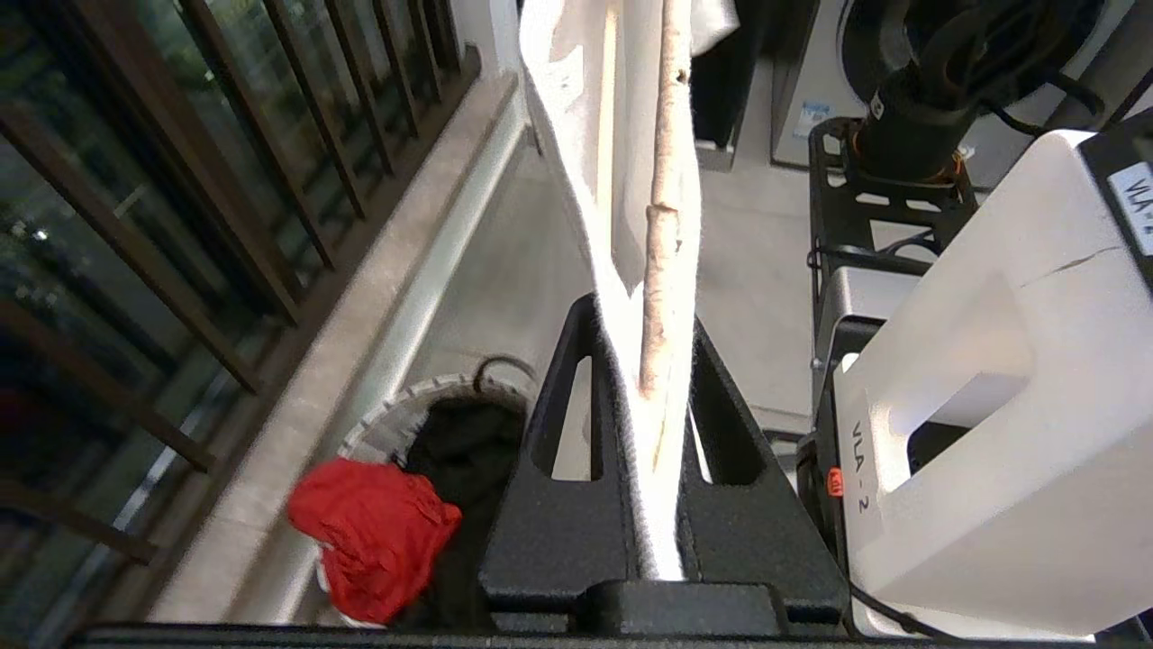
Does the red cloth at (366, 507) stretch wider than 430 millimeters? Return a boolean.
false
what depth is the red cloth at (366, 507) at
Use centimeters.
It's roughly 70.2 centimeters from the lens.
